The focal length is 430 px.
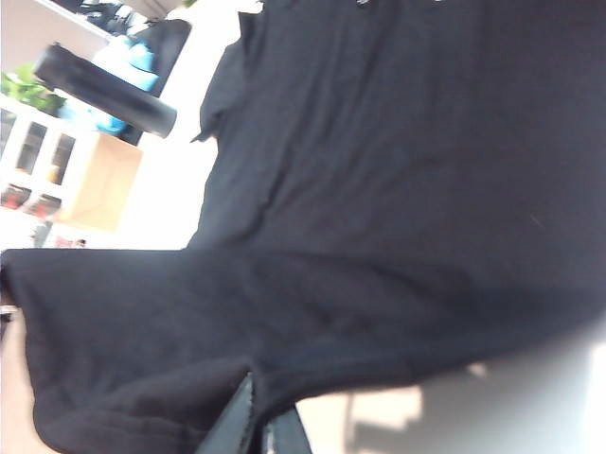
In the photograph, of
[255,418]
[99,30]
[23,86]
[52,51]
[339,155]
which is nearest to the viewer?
[255,418]

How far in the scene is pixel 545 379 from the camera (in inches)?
9.36

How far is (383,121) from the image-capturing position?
0.377 m

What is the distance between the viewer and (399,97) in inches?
14.65

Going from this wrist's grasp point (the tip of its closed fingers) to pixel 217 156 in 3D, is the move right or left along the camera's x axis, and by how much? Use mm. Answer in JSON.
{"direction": "left", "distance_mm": 119}

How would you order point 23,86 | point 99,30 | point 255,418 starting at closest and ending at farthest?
point 255,418 → point 23,86 → point 99,30

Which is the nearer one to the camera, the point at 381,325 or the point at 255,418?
the point at 255,418

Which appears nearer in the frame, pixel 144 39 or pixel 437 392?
pixel 437 392

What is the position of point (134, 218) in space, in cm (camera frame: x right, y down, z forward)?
(-31.5, -1.2, 78.3)

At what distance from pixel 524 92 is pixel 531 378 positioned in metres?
0.183

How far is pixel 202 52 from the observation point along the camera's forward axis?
79.3cm

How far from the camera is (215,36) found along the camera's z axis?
768 mm

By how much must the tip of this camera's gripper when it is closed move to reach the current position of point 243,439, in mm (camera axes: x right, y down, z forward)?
(-3, 1, -18)

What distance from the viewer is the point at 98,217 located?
2.653ft

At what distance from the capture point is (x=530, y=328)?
0.249m

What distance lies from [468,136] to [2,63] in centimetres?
134.6

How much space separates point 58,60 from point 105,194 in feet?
0.813

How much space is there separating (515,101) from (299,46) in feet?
1.025

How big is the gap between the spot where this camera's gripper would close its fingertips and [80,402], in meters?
0.206

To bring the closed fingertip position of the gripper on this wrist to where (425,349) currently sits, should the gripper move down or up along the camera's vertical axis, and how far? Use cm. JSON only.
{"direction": "down", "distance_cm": 4.3}

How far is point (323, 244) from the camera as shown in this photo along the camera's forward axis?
1.256 feet

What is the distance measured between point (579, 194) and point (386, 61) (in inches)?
8.62

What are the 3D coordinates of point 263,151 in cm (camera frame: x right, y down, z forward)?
(-5.3, -8.8, 51.1)

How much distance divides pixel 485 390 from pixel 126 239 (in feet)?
2.246

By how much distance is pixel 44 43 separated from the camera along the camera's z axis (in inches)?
45.35

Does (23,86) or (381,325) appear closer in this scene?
(381,325)

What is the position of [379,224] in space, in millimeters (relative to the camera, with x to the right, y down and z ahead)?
(57, -1, 346)
